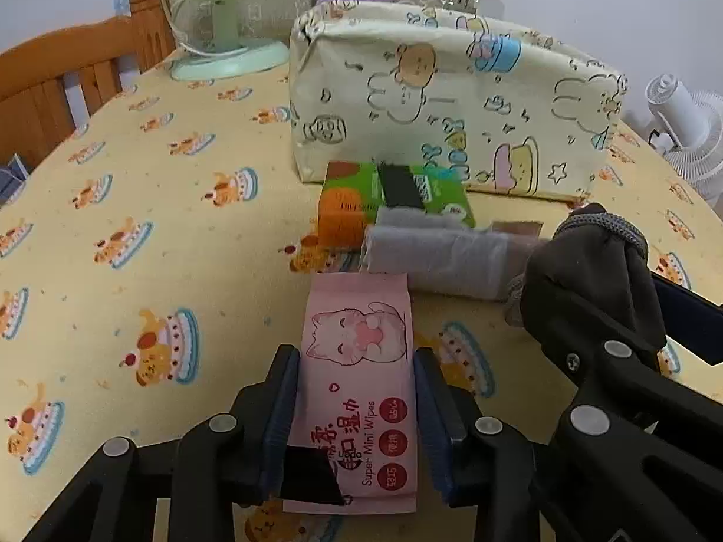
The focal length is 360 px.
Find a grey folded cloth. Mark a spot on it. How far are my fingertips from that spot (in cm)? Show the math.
Where the fingertips would meet: at (351, 356), depth ≈ 13.1 cm
Grey folded cloth: at (443, 257), depth ≈ 14.6 cm
Ahead = object depth − fingertip depth = 14.6 − 13.1 = 1.5 cm
Right of the fingertips ≈ 3.7 cm
Down from the fingertips ≈ -3.6 cm
Straight-line distance = √(ahead² + right² + down²) = √(1.5² + 3.7² + (-3.6)²) = 5.4 cm
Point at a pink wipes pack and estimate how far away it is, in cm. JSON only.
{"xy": [357, 381], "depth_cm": 11.2}
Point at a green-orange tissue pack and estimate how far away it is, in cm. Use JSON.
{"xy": [390, 201], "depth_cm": 16.3}
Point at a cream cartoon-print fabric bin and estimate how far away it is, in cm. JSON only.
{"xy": [454, 98], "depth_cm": 17.0}
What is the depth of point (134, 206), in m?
0.201
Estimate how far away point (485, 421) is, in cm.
7.5
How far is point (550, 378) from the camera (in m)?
0.129
